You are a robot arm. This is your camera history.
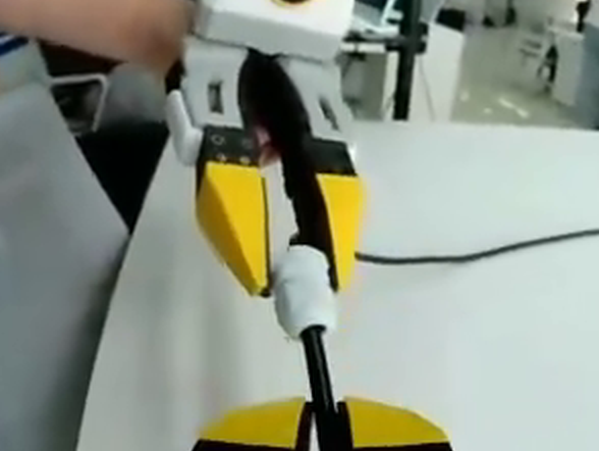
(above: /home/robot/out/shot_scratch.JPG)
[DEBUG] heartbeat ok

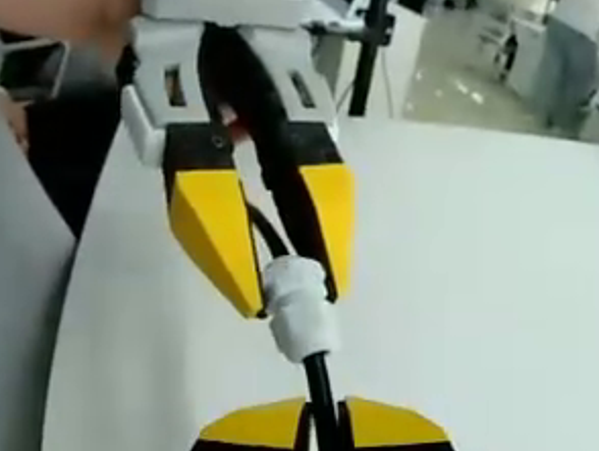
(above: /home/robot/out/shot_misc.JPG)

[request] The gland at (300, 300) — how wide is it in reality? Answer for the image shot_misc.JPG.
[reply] 0.019 meters
